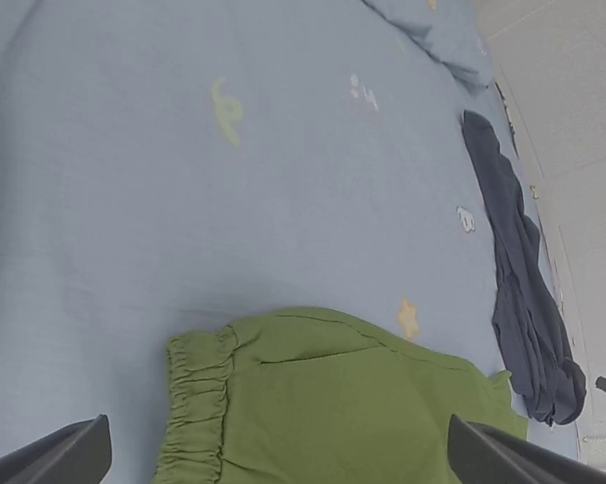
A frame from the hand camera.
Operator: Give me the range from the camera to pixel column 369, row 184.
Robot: 33.5 cm.
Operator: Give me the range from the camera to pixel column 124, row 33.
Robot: 19.9 cm.
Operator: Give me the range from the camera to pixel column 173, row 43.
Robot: 22.4 cm.
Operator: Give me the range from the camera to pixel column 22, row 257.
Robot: 13.1 cm.
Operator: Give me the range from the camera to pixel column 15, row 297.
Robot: 12.5 cm.
